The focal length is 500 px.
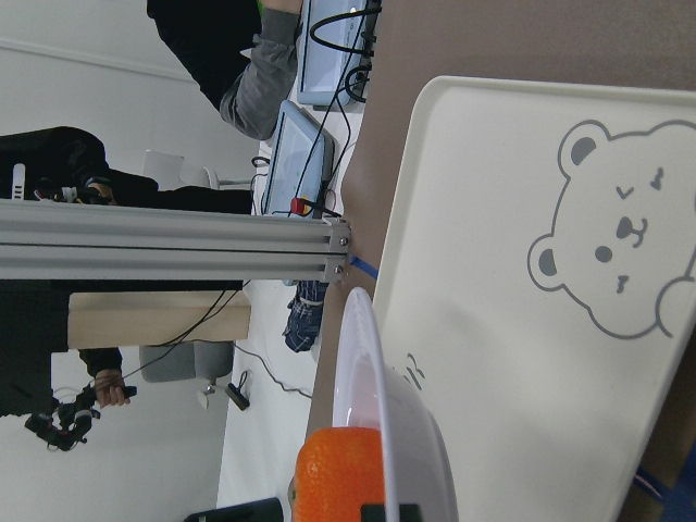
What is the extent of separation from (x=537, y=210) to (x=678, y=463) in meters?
0.159

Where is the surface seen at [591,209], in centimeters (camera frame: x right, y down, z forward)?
(13.9, -2.9, 29.0)

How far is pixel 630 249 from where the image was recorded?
10.57 inches

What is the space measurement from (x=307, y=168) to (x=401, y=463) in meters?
0.751

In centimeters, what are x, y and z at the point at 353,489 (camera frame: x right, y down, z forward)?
(0.2, 8.3, 18.2)

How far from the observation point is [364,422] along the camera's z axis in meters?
0.271

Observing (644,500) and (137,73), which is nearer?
(644,500)

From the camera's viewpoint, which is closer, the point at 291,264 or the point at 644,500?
the point at 644,500

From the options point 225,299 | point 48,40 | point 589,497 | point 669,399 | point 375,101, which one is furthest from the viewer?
point 48,40

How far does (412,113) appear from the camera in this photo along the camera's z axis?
431 mm

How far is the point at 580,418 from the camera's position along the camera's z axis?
29.3cm

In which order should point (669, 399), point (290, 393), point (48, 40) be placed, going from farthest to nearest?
point (48, 40) > point (290, 393) > point (669, 399)

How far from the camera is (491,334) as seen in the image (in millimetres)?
359

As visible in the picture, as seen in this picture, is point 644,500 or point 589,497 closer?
point 644,500

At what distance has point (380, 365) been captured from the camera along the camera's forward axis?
6.92 inches

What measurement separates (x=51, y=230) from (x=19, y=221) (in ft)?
0.079

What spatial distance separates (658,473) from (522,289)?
0.127 metres

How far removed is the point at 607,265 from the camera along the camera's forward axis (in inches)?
11.02

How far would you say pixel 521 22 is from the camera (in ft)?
1.121

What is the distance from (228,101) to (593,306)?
3.169 ft

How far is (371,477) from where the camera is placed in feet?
0.604

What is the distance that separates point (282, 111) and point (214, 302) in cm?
51.2

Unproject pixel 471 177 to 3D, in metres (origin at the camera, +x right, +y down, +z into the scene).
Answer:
(0.093, -0.062, 0.381)
